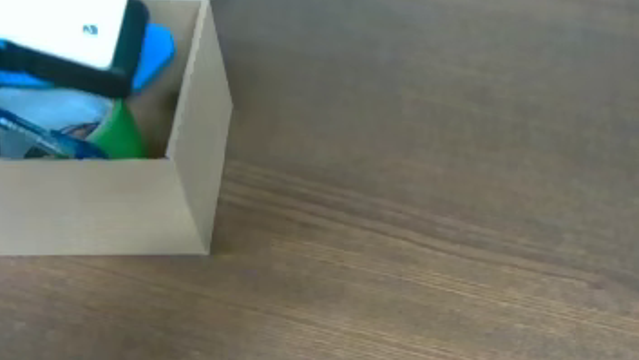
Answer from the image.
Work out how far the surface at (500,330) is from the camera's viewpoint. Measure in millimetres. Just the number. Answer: 354
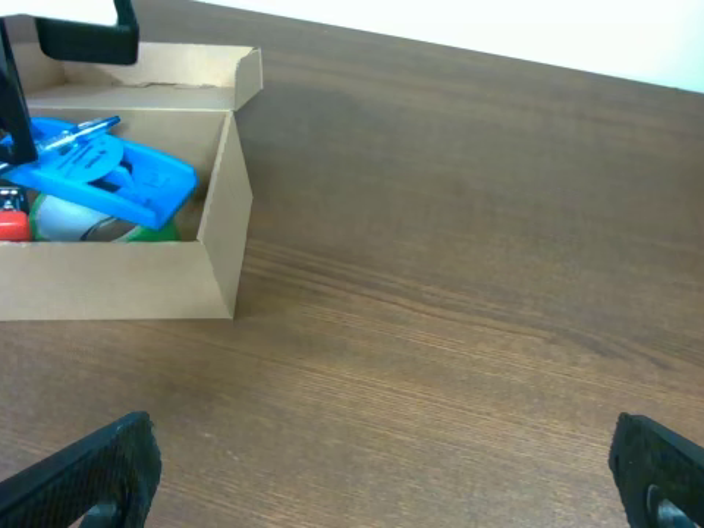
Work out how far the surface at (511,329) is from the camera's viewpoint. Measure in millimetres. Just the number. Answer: 384
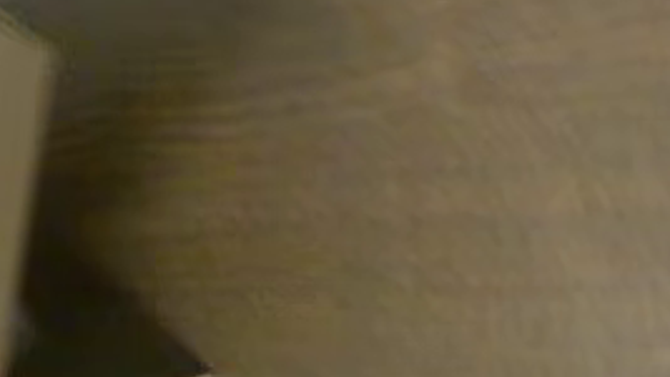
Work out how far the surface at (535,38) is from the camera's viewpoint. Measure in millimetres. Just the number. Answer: 233
